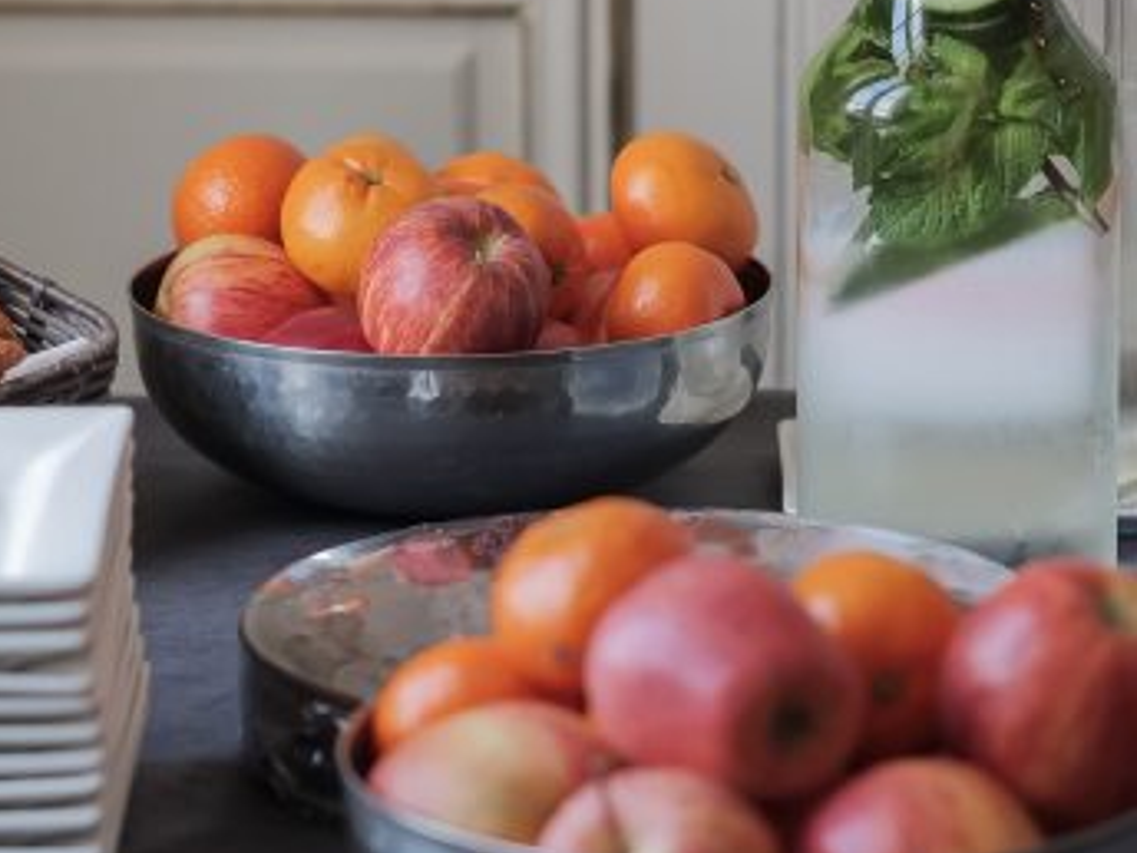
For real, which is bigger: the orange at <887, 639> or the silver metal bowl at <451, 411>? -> the silver metal bowl
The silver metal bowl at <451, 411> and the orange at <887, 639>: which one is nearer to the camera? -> the orange
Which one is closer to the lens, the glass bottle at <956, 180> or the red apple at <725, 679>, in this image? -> the red apple
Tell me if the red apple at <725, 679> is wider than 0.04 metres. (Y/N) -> Y
